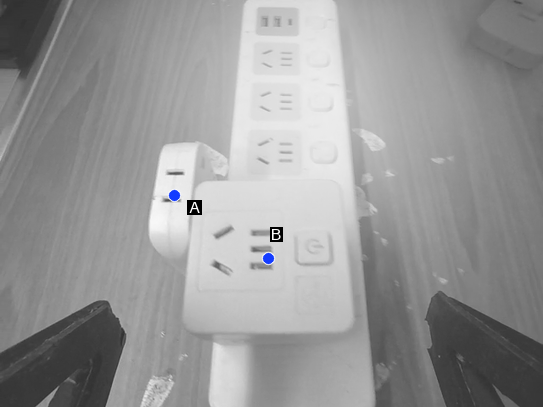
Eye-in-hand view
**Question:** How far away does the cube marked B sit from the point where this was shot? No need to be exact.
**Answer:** Approximately 12 centimeters

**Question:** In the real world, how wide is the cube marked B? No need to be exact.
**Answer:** Approximately 6 centimeters

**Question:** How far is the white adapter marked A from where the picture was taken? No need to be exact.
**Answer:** Approximately 13 centimeters

